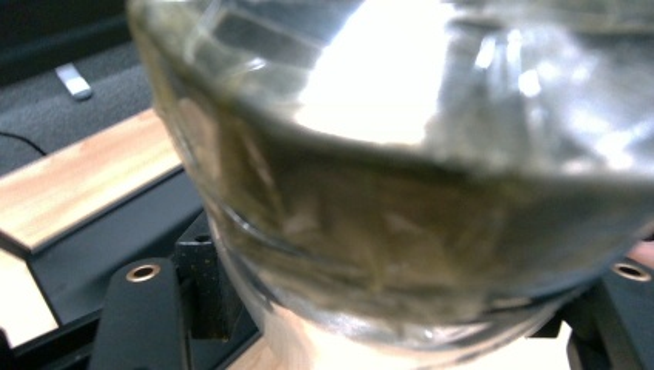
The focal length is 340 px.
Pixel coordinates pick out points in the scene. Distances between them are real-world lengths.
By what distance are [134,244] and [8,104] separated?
1.607m

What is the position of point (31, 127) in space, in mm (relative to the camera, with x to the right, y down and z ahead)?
(-1162, -229, 1305)

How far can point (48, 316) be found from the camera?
247 mm

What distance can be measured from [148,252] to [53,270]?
7.1 centimetres

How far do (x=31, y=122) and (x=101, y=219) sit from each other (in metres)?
1.438

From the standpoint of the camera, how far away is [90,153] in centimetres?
36.0

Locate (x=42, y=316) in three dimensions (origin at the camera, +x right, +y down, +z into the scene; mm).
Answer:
(-211, 98, 247)

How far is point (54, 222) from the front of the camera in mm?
298

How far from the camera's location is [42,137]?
1279 mm

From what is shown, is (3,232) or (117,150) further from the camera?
(117,150)

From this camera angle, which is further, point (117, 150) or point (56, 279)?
point (117, 150)

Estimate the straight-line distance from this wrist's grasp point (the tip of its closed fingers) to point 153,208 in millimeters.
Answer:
266

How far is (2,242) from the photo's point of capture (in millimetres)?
273

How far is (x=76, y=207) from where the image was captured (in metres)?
0.314

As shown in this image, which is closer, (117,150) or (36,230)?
(36,230)

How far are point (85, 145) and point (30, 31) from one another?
0.725ft

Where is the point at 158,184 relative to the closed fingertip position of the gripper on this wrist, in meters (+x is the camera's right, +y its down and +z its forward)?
(-0.188, -0.009, 0.237)

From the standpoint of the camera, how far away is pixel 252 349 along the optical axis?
25.8 cm

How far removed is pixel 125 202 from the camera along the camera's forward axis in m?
0.318

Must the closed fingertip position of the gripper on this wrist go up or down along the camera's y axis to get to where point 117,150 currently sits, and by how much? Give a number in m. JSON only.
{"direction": "up", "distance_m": 0.047}

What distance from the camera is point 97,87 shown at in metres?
1.546

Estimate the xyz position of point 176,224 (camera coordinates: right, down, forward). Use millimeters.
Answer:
(-139, 36, 309)

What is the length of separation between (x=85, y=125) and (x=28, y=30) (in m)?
1.475

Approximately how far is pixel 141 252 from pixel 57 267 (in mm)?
62
